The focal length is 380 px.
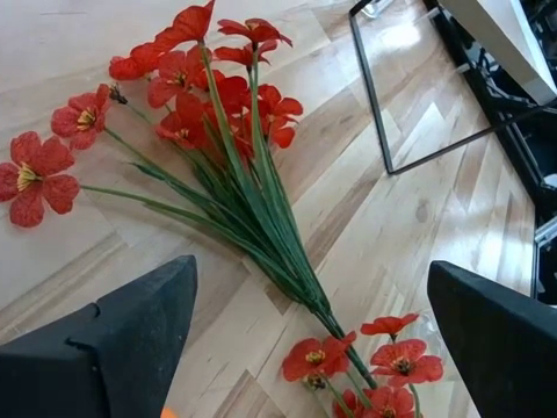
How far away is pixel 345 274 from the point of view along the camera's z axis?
28.1 cm

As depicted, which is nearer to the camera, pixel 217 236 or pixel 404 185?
pixel 217 236

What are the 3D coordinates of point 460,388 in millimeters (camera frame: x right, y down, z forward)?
(167, 165, 339)

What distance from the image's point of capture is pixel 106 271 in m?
0.172

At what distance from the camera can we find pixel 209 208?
214 millimetres

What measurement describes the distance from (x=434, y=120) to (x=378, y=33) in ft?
0.446

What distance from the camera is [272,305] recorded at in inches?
8.96

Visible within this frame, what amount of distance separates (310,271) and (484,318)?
0.158 m

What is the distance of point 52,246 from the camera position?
0.161 metres

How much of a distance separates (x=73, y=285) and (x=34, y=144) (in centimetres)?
6.1

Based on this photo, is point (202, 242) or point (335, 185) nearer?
point (202, 242)

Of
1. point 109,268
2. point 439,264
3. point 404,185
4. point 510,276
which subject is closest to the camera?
point 439,264

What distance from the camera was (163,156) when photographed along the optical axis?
0.683ft

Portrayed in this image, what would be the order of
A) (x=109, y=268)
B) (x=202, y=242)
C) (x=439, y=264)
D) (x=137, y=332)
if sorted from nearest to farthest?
(x=137, y=332), (x=439, y=264), (x=109, y=268), (x=202, y=242)

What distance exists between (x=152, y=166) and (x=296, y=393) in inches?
6.02

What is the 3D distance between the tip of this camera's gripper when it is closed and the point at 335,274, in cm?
17.0

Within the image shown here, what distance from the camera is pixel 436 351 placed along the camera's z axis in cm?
33.0

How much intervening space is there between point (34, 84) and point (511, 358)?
8.29 inches

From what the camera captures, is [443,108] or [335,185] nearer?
[335,185]

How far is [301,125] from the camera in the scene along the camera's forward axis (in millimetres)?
301

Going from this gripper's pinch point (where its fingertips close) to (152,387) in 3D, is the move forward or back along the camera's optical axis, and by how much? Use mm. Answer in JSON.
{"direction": "back", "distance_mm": 29}

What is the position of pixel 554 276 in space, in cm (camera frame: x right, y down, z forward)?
(56.7, 14.0, 75.6)

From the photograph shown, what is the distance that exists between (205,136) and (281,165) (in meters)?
0.080

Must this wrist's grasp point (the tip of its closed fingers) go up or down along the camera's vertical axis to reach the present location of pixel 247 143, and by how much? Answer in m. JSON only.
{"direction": "up", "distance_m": 0.057}

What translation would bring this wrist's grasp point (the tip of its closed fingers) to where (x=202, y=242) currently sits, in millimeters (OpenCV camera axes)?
(-54, -2, 100)

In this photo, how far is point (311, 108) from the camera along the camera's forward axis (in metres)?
0.319

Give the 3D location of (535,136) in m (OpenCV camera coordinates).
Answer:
(0.492, -0.139, 0.707)
